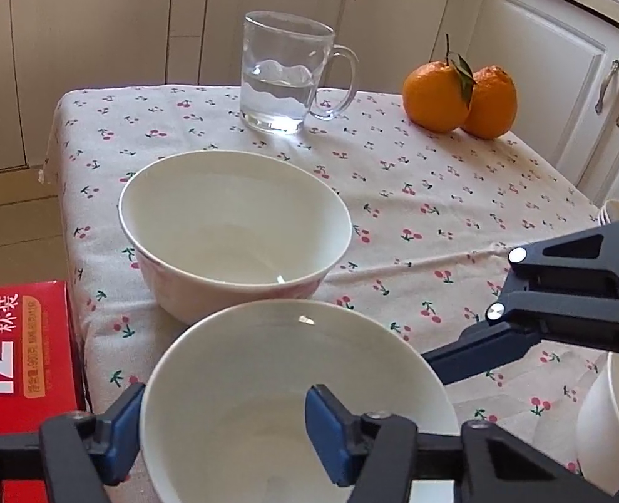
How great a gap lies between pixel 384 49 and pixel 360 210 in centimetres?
113.2

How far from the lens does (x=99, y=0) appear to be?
852 millimetres

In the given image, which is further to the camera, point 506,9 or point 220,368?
point 506,9

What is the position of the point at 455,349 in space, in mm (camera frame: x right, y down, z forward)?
(56, 36, 167)

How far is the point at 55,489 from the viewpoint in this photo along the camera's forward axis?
6.3 cm

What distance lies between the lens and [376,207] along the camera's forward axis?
350mm

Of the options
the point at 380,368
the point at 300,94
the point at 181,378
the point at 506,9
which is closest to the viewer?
the point at 181,378

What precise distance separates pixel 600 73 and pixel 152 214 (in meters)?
1.110

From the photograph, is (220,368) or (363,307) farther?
(363,307)

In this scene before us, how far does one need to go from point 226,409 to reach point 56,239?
102.1 centimetres

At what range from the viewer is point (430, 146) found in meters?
0.475

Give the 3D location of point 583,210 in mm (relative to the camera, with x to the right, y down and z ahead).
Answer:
(324, -52, 478)

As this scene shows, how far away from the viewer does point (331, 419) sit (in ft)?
0.377

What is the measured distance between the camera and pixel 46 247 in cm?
97.8

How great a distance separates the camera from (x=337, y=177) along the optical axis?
1.216 ft

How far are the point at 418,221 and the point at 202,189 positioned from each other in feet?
0.575

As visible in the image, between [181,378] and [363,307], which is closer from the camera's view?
[181,378]

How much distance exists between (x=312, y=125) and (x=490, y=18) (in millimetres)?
1041

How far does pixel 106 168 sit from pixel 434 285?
239mm

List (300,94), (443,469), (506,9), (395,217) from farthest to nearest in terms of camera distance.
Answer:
(506,9) → (300,94) → (395,217) → (443,469)

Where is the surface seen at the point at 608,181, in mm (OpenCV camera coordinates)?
(732, -176, 952)

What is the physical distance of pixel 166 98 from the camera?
1.368 ft

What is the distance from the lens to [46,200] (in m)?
1.096
